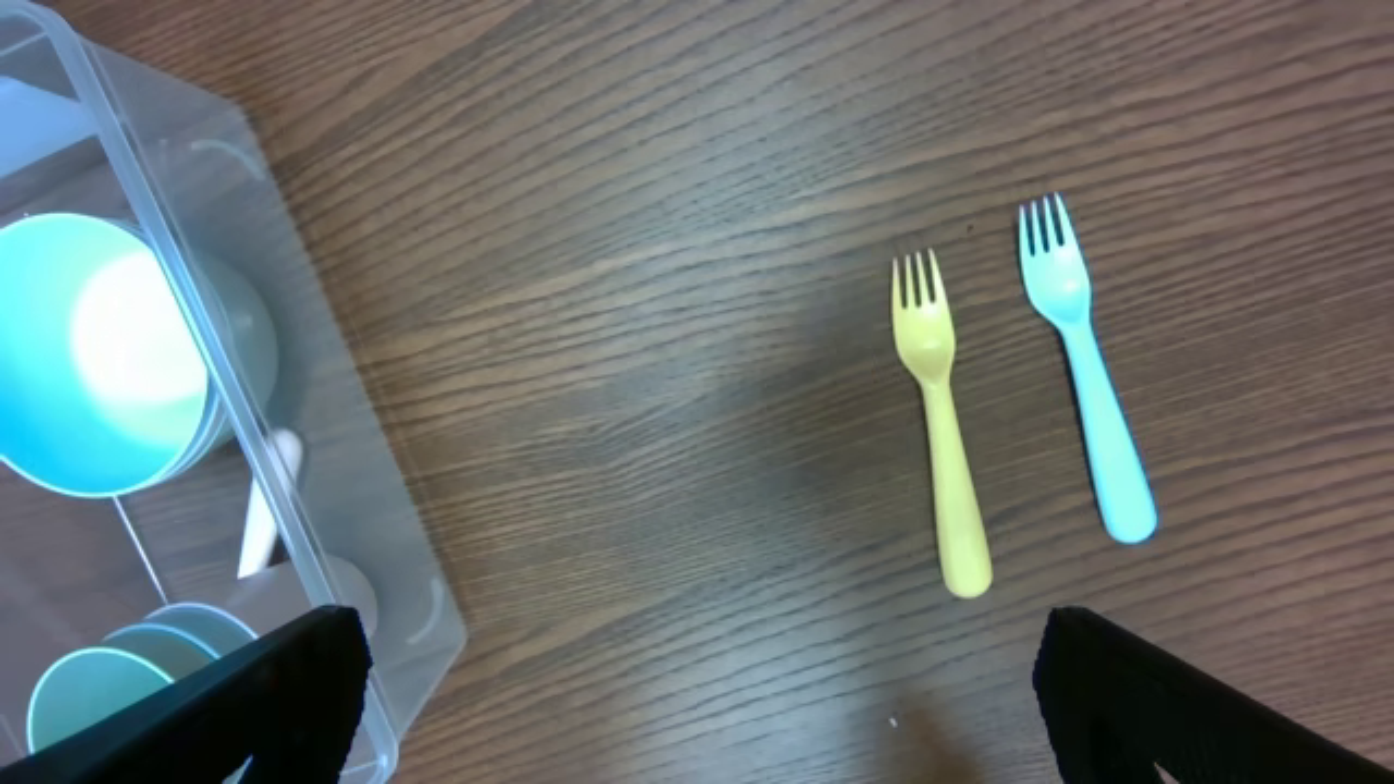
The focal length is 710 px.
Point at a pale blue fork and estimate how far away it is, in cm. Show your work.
Position in the image: (1053, 260)
Edges: (1034, 202), (1133, 543)
Size in pixels = √((1133 - 1034)² + (543 - 202)²) = 355 px
True size ≈ 15.7 cm
Depth = focal length × true size / size in pixels = 710 × 15.7 / 355 = 31.4 cm
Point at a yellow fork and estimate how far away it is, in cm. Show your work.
Position in the image: (922, 319)
Edges: (908, 257), (976, 594)
Size in pixels = √((976 - 908)² + (594 - 257)²) = 344 px
True size ≈ 15.7 cm
Depth = focal length × true size / size in pixels = 710 × 15.7 / 344 = 32.4 cm
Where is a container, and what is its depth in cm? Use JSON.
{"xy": [127, 149], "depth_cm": 24.4}
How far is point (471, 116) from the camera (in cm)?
32.7
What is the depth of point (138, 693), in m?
0.261
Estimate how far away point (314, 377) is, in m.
0.330
